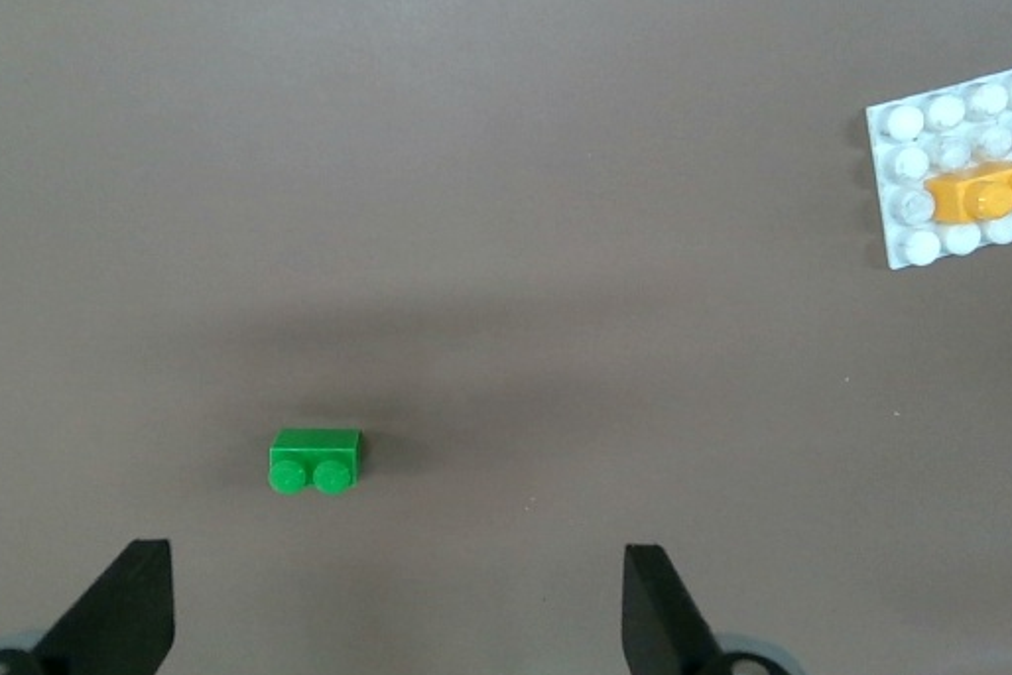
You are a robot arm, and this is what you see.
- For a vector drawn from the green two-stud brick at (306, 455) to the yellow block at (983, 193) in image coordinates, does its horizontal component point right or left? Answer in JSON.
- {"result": "right"}
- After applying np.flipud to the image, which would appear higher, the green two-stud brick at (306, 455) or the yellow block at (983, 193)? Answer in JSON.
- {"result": "the green two-stud brick"}
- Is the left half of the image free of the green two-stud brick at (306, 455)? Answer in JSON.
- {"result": "no"}
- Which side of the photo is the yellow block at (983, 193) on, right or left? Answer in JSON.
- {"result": "right"}
